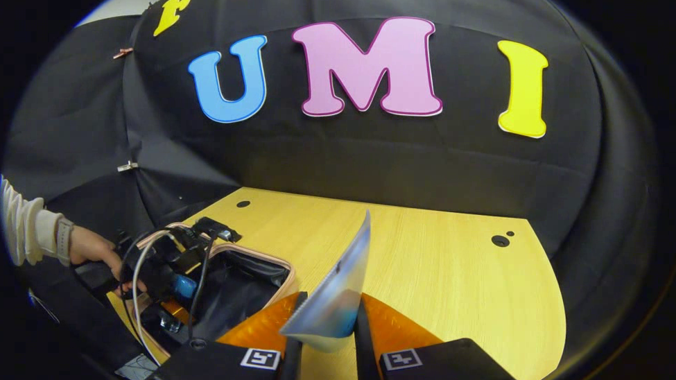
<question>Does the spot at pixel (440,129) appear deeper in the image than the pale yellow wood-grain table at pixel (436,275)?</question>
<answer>Yes</answer>
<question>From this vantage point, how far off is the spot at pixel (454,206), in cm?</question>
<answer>The spot at pixel (454,206) sits about 63.7 centimeters away.</answer>
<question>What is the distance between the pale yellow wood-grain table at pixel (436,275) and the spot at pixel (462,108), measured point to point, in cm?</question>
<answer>I'd say 45.1 centimeters.</answer>
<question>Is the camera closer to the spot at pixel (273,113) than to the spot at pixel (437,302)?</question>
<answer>No</answer>
